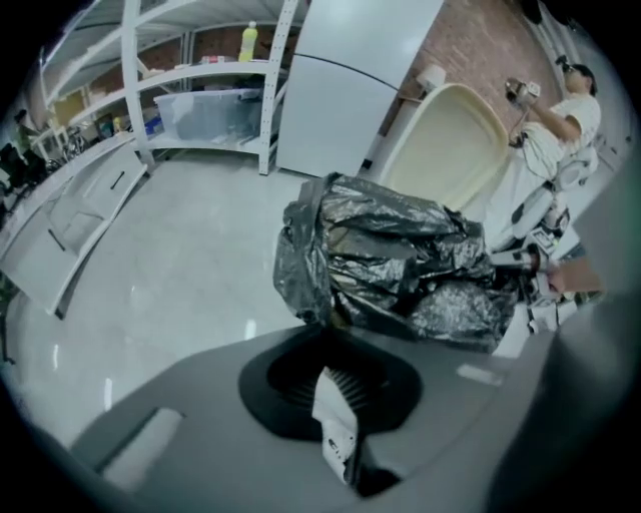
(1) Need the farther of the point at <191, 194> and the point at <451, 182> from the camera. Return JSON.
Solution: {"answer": "point at <451, 182>"}
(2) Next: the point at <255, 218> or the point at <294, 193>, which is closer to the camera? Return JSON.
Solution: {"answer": "point at <255, 218>"}
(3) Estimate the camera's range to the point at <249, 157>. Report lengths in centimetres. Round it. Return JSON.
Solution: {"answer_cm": 95}
